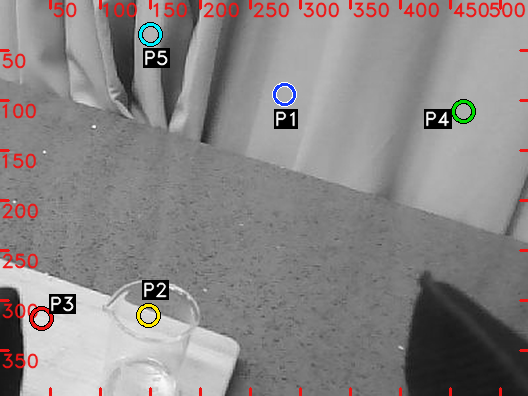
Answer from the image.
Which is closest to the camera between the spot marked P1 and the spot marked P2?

the spot marked P2

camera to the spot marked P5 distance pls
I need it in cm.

68.8cm

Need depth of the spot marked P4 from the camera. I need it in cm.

67.3cm

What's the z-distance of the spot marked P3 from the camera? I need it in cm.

41.5cm

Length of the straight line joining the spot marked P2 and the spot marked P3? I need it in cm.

7.5cm

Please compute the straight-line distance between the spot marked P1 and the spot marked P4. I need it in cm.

18.9cm

